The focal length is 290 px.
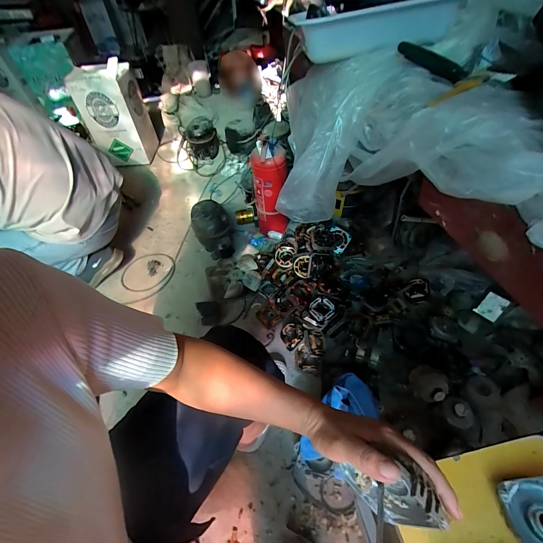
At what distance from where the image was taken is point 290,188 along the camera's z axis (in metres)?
0.637

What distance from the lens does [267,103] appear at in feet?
5.747

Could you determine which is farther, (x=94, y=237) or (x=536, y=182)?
(x=94, y=237)

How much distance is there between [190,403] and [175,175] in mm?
1353

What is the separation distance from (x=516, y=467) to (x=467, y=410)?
16.92 inches

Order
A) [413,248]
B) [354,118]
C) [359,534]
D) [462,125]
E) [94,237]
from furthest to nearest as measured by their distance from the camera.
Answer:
[413,248], [94,237], [359,534], [354,118], [462,125]

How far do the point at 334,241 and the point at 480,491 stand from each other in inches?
30.76

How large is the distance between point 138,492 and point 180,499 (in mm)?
64

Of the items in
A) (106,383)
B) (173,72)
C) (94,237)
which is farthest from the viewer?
(173,72)

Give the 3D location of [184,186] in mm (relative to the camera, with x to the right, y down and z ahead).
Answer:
(-439, -432, 1452)

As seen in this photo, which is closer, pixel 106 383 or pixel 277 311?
pixel 106 383

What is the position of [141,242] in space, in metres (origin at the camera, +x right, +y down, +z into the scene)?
(-0.552, -0.123, 1.221)

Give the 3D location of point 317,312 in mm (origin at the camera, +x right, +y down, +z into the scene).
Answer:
(147, 131, 912)

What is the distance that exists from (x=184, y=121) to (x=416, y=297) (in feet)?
4.717

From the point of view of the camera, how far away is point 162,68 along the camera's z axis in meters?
1.865

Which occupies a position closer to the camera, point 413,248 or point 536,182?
point 536,182

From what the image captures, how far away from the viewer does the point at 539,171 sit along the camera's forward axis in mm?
318

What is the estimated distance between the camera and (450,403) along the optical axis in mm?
759

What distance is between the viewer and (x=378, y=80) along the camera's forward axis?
0.513 m

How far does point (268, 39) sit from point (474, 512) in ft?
6.724

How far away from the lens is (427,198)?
0.520 metres

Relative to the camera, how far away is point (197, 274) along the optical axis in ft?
3.575

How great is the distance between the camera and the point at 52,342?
0.683 ft
